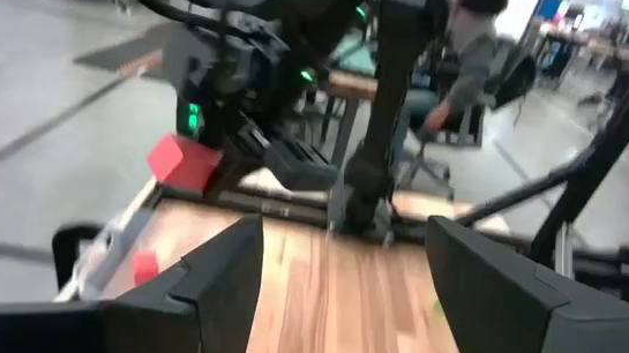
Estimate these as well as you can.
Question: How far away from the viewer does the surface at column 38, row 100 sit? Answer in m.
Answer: about 2.616m

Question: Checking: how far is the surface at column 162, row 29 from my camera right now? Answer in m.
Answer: about 4.802m

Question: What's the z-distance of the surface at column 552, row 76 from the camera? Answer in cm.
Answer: about 507.4cm

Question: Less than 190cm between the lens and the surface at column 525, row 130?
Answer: no

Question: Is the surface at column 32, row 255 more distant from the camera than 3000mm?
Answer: no

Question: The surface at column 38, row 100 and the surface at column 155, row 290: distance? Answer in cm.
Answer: about 322.9cm

